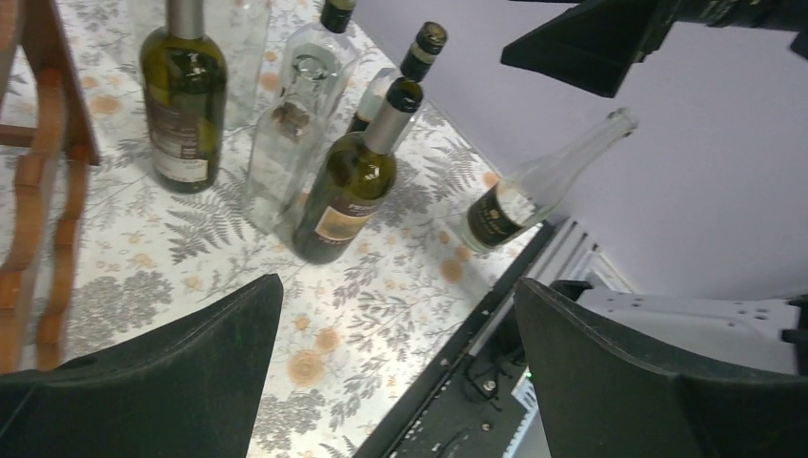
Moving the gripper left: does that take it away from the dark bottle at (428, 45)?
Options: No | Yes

Yes

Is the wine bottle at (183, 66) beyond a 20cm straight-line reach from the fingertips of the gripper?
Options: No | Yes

Yes

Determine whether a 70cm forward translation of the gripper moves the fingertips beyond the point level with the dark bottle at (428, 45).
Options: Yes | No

Yes

